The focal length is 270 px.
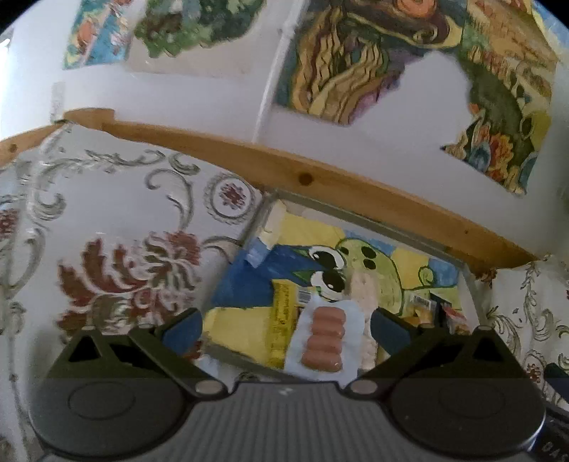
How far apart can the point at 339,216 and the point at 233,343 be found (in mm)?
255

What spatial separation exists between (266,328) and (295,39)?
412 millimetres

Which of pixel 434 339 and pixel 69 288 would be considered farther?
pixel 69 288

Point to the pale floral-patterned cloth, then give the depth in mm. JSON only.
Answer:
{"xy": [118, 228], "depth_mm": 217}

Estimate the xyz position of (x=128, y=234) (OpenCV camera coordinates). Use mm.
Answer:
(-152, -12, 221)

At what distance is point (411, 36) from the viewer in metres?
0.289

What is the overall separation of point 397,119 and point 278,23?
0.250m

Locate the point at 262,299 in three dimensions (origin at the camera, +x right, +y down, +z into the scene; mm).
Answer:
(-26, 55, 271)

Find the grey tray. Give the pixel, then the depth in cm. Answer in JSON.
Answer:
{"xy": [356, 216], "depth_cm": 38.5}

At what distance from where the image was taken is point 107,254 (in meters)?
0.204

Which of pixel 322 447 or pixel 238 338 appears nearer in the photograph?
pixel 322 447

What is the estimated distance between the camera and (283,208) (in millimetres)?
383

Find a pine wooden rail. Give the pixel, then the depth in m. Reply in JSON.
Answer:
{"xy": [305, 177], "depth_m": 0.369}

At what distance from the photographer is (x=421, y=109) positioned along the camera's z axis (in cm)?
35.1

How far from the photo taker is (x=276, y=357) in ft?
0.707

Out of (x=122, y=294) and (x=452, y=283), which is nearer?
(x=122, y=294)

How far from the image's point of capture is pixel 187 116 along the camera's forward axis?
0.398 m

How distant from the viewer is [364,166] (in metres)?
0.414

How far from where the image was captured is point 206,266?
0.839 feet

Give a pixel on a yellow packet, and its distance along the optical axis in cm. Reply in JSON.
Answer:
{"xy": [284, 312], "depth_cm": 25.6}

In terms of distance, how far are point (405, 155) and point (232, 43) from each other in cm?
34.6
